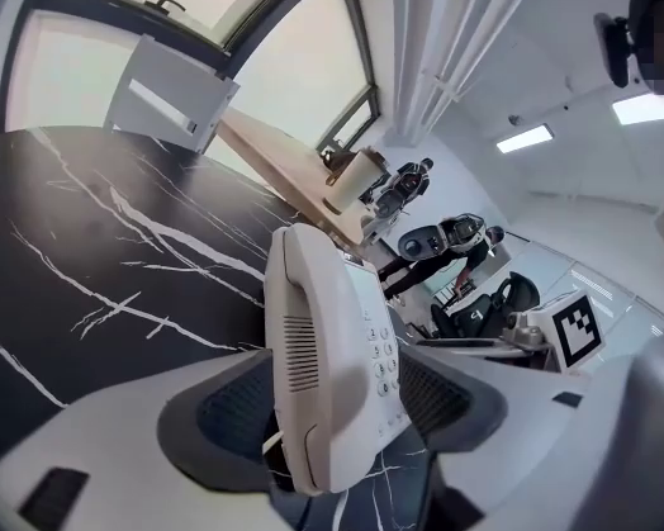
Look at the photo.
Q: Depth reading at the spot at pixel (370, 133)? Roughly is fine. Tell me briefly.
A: In camera coordinates, the spot at pixel (370, 133) has a depth of 2.79 meters.
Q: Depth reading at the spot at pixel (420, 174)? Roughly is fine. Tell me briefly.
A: In camera coordinates, the spot at pixel (420, 174) has a depth of 2.35 meters.
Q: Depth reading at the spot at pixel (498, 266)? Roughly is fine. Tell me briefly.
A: In camera coordinates, the spot at pixel (498, 266) has a depth of 2.98 meters.
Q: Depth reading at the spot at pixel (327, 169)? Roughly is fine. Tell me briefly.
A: In camera coordinates, the spot at pixel (327, 169) has a depth of 1.01 meters.
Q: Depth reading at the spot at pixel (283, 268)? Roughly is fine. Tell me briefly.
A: In camera coordinates, the spot at pixel (283, 268) has a depth of 0.15 meters.
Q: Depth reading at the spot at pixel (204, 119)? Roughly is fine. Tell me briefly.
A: In camera coordinates, the spot at pixel (204, 119) has a depth of 0.28 meters.
